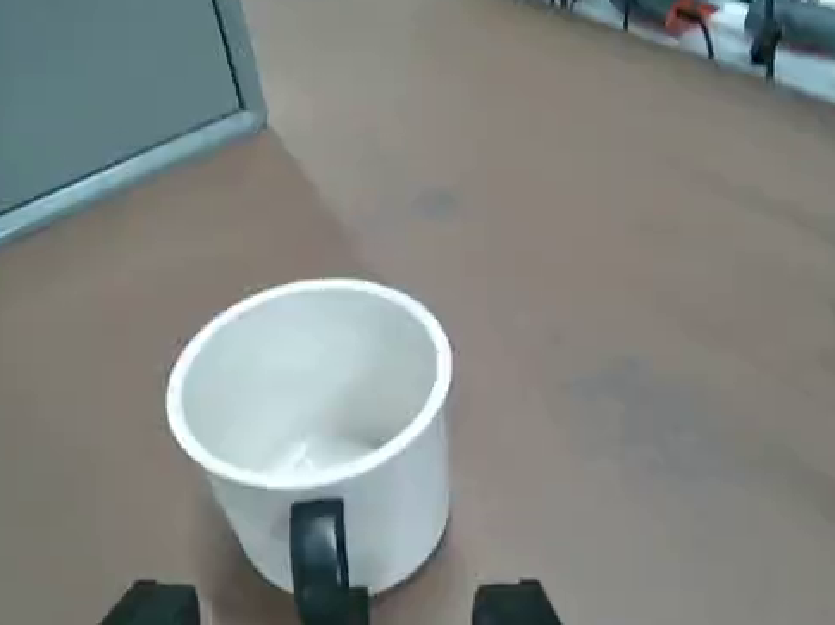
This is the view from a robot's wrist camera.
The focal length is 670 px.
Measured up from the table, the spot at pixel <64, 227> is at 0.0 centimeters.
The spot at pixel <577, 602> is 0.0 centimeters above the table.
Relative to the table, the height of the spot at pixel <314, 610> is 6.3 centimeters.
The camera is 23.6 centimeters above the table.
